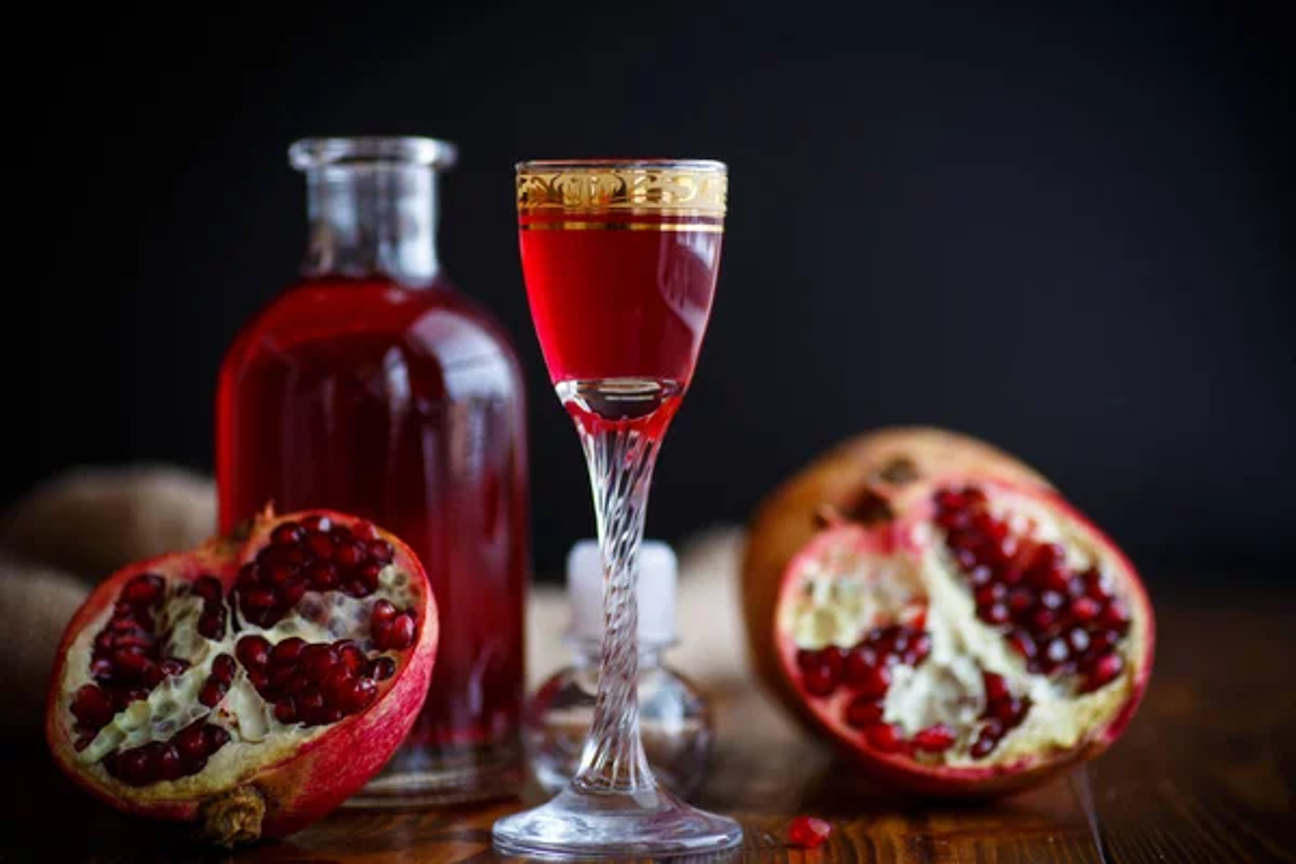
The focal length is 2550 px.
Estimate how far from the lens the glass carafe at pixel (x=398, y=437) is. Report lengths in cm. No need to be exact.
63 cm
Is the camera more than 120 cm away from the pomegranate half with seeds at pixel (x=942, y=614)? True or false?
false
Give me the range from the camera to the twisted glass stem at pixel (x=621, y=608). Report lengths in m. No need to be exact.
0.59 m
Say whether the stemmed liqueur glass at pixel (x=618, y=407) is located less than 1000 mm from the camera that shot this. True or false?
true
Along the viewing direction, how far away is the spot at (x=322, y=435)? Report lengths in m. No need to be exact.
0.63 m
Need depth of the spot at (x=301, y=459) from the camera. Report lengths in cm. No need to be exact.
63 cm
